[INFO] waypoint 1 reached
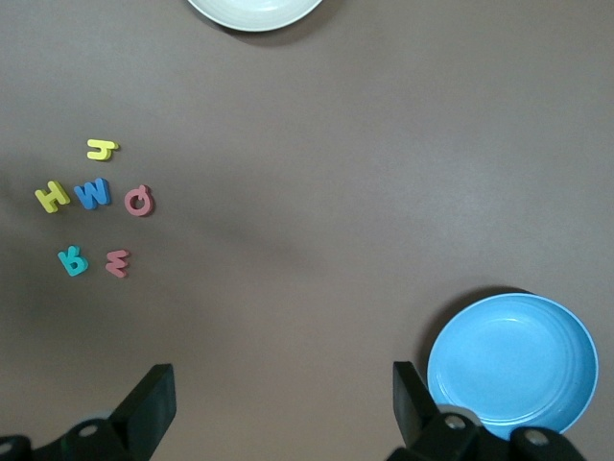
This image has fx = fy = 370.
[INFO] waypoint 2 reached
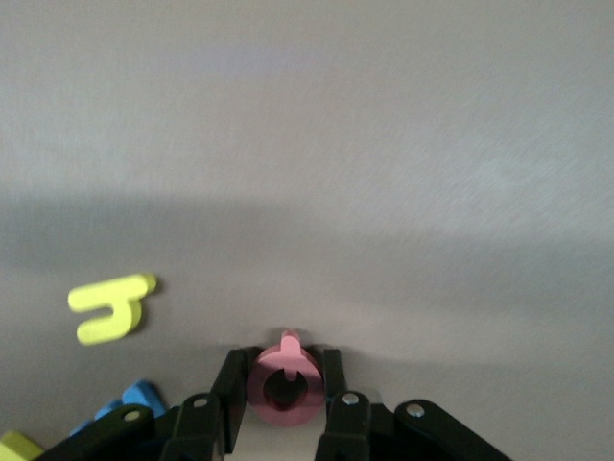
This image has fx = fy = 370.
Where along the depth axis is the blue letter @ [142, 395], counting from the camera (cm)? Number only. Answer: 15.4
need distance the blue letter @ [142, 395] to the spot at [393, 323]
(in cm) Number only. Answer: 11.0
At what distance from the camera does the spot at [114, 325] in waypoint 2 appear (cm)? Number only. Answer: 15.2
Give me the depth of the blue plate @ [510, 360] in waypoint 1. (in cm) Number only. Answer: 45.5
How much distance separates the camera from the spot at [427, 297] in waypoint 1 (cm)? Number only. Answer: 45.4
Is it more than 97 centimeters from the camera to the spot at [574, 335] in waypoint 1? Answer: No.
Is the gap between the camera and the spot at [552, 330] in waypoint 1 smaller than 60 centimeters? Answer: Yes.
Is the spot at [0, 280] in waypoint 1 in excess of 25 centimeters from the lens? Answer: Yes.
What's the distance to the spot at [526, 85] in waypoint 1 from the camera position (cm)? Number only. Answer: 41.6
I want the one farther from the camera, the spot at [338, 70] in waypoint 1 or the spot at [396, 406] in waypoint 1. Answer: spot at [338, 70] in waypoint 1
